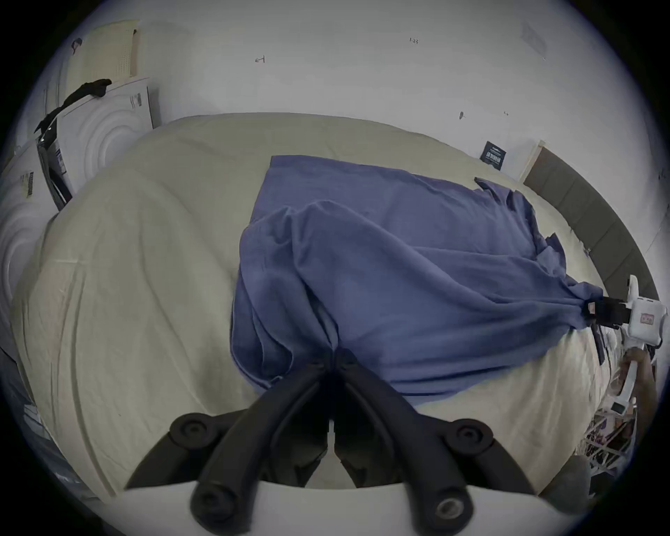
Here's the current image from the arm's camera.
extra camera distance the point at column 189, row 149 compared to the point at column 363, row 214 (inches): 3.3
estimated depth of the point at column 273, row 187 (inches): 8.6
camera depth of the point at column 401, row 366 (inches): 5.0
point-to-point distance the point at column 402, row 112–the point at column 363, row 214 (inches): 33.9
